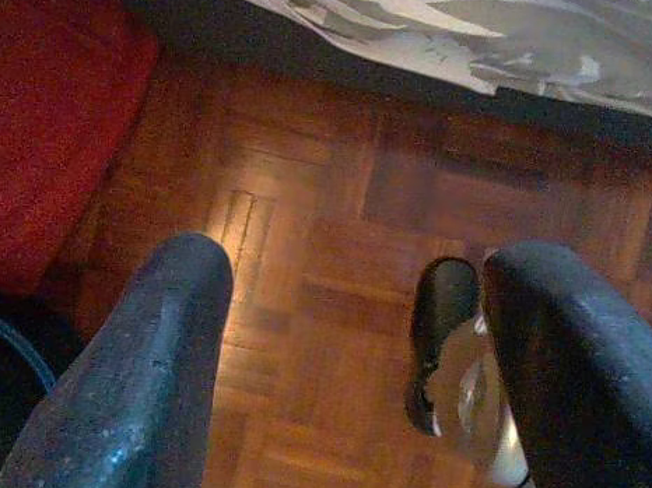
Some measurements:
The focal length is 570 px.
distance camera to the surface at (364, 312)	66.3 cm
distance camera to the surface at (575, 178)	65.8 cm
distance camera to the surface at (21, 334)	45.2 cm
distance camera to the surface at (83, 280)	65.7 cm
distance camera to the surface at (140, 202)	65.4 cm
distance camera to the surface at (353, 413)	66.9 cm
